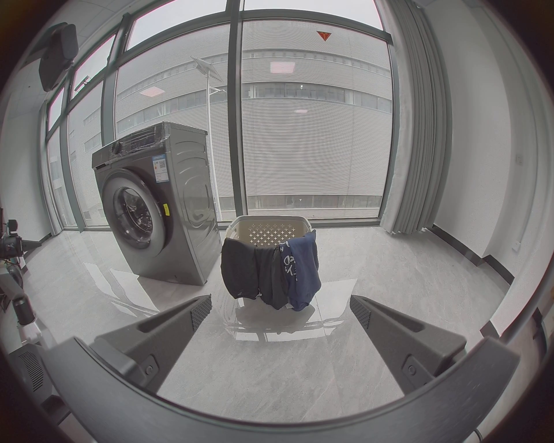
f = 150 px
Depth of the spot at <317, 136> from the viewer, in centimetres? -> 114.5cm.
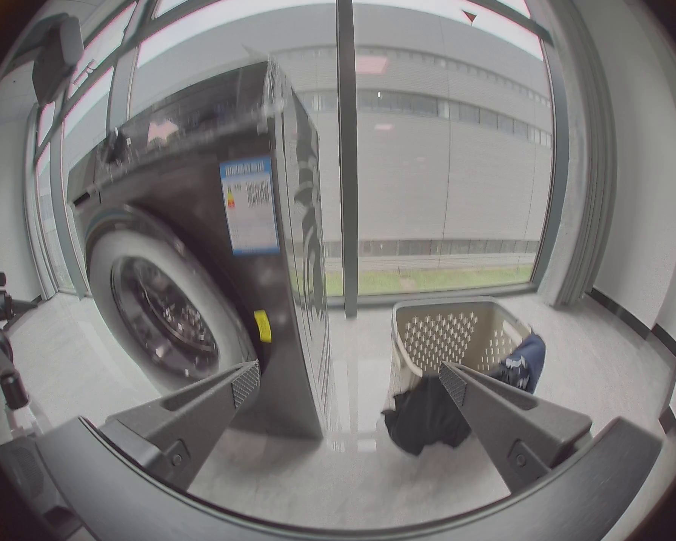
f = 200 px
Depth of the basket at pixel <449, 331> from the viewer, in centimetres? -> 57.8cm.
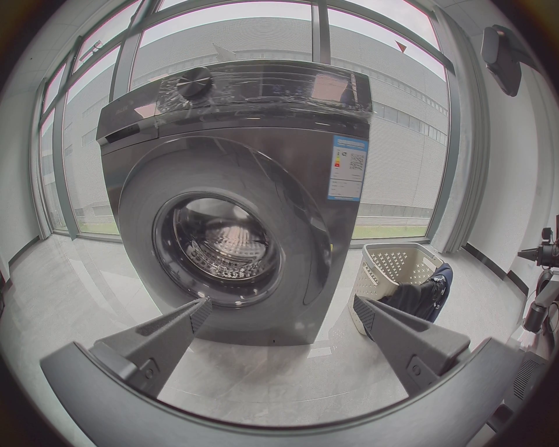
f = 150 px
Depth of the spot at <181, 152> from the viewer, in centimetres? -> 19.1cm.
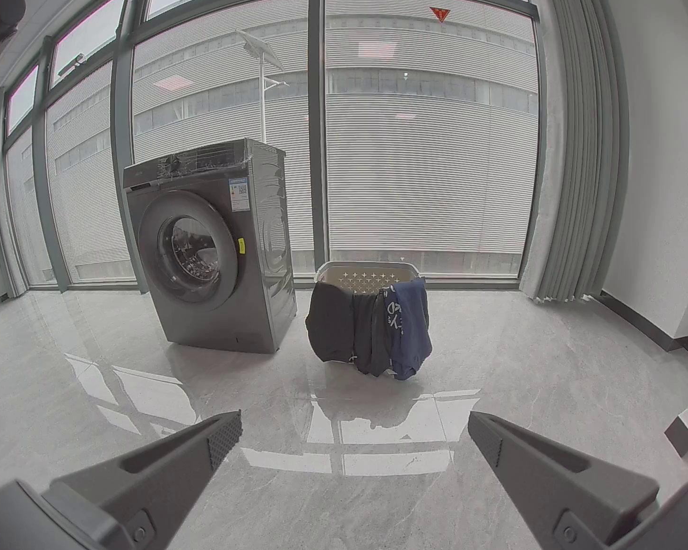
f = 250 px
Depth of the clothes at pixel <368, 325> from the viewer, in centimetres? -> 79.0cm.
